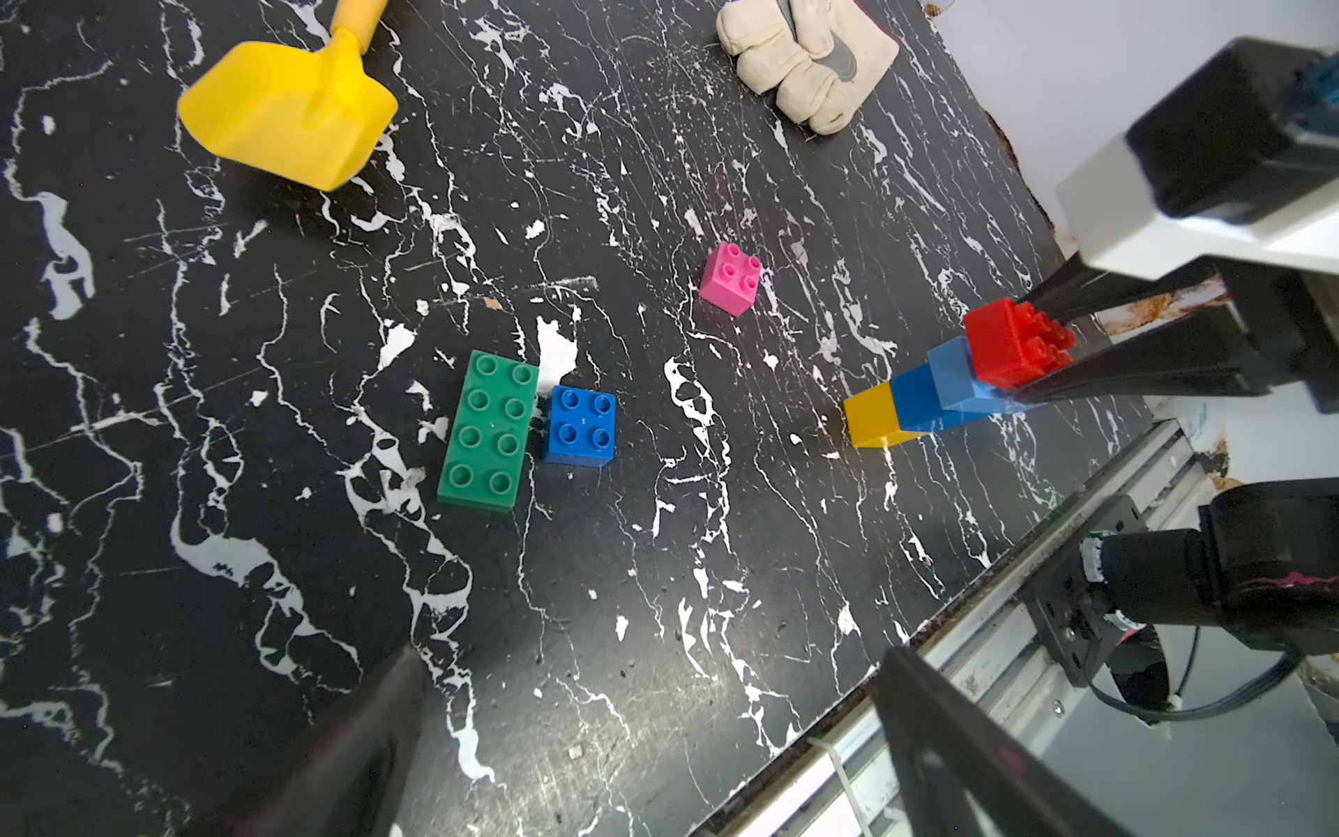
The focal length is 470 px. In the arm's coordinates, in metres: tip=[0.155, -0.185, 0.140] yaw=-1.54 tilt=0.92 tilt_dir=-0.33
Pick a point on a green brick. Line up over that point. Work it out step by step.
Green brick: pixel (489, 431)
Spot straight below the gripper: (529, 637)
Error right in the image ≈ -0.029 m
Error up in the image ≈ 0.079 m
Image right, in the arm's axes = (cos(yaw), sin(yaw)) = (cos(-1.54), sin(-1.54)) = (0.031, -1.000)
Image up, in the arm's axes = (-sin(yaw), cos(yaw)) = (1.000, 0.031)
Move = error right · image right + error up · image up = -0.029 · (0.031, -1.000) + 0.079 · (1.000, 0.031) = (0.078, 0.031) m
Target = tip + move = (0.155, -0.185) + (0.078, 0.031) = (0.233, -0.154) m
Distance to move = √(0.078² + 0.031²) = 0.084 m
Lined up already (within 0.02 m)? 0.084 ≥ 0.02, so no
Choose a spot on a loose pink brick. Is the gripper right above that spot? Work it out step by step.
Loose pink brick: pixel (731, 280)
Spot straight below the gripper: (529, 637)
Error right in the image ≈ 0.100 m
Error up in the image ≈ 0.187 m
Image right, in the arm's axes = (cos(yaw), sin(yaw)) = (cos(-1.54), sin(-1.54)) = (0.031, -1.000)
Image up, in the arm's axes = (-sin(yaw), cos(yaw)) = (1.000, 0.031)
Move = error right · image right + error up · image up = 0.100 · (0.031, -1.000) + 0.187 · (1.000, 0.031) = (0.190, -0.094) m
Target = tip + move = (0.155, -0.185) + (0.190, -0.094) = (0.345, -0.279) m
Distance to move = √(0.190² + (-0.094)²) = 0.212 m
Lined up (within 0.02 m)? 0.212 ≥ 0.02, so no
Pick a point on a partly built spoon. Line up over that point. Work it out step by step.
Partly built spoon: pixel (921, 402)
Spot straight below the gripper: (529, 637)
Error right in the image ≈ 0.195 m
Error up in the image ≈ 0.112 m
Image right, in the arm's axes = (cos(yaw), sin(yaw)) = (cos(-1.54), sin(-1.54)) = (0.031, -1.000)
Image up, in the arm's axes = (-sin(yaw), cos(yaw)) = (1.000, 0.031)
Move = error right · image right + error up · image up = 0.195 · (0.031, -1.000) + 0.112 · (1.000, 0.031) = (0.118, -0.192) m
Target = tip + move = (0.155, -0.185) + (0.118, -0.192) = (0.273, -0.377) m
Distance to move = √(0.118² + (-0.192)²) = 0.225 m
Lined up already (within 0.02 m)? 0.225 ≥ 0.02, so no
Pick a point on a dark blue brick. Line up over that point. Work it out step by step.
Dark blue brick: pixel (579, 426)
Spot straight below the gripper: (529, 637)
Error right in the image ≈ 0.011 m
Error up in the image ≈ 0.087 m
Image right, in the arm's axes = (cos(yaw), sin(yaw)) = (cos(-1.54), sin(-1.54)) = (0.031, -1.000)
Image up, in the arm's axes = (-sin(yaw), cos(yaw)) = (1.000, 0.031)
Move = error right · image right + error up · image up = 0.011 · (0.031, -1.000) + 0.087 · (1.000, 0.031) = (0.087, -0.008) m
Target = tip + move = (0.155, -0.185) + (0.087, -0.008) = (0.242, -0.193) m
Distance to move = √(0.087² + (-0.008)²) = 0.087 m
Lined up already (within 0.02 m)? 0.087 ≥ 0.02, so no
